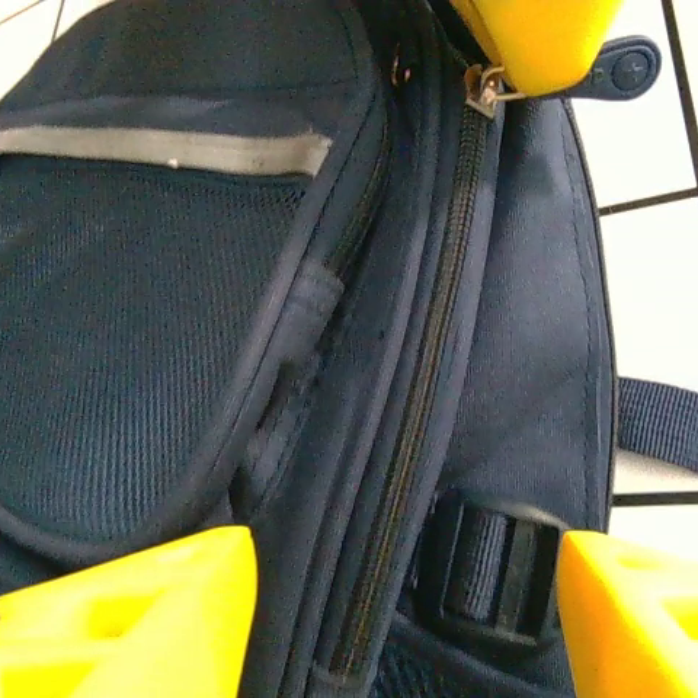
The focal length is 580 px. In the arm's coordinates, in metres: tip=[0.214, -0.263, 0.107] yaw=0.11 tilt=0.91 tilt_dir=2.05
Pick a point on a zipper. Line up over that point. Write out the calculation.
Zipper: at (482, 87)
Spot straight below the gripper: (537, 567)
Gap right in the picture ≈ 0.017 m (measured in the arm's xy plane; from this camera angle, the point appears left of the landing spot)
Gap up in the picture ≈ 0.097 m
Picture right, in the arm's axes = (cos(yaw), sin(yaw)) = (cos(0.11), sin(0.11)) = (0.994, 0.110)
Picture up, in the arm's axes = (-sin(yaw), cos(yaw)) = (-0.110, 0.994)
Move = gap right · picture right + gap up · picture up = 0.017 · (0.994, 0.110) + 0.097 · (-0.110, 0.994) = (0.006, 0.098) m
Target = tip + move = (0.214, -0.263) + (0.006, 0.098) = (0.220, -0.165) m
Length of the move = √(0.006² + 0.098²) = 0.098 m
Already lined up (within 0.02 m)? 0.098 ≥ 0.02, so no
